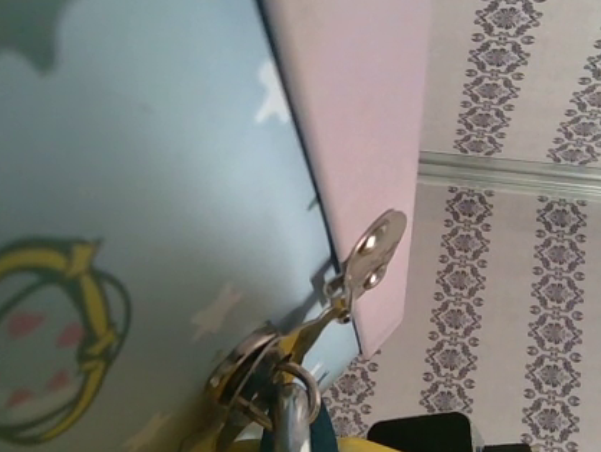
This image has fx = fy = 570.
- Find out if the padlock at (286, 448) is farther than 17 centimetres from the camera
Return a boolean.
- false
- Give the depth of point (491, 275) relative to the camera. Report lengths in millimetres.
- 822 millimetres
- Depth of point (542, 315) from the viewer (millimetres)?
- 783 millimetres
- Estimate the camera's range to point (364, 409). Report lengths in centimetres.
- 75.9 centimetres
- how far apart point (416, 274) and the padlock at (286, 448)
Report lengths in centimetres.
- 78.6 centimetres
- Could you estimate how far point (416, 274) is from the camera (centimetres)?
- 84.0 centimetres
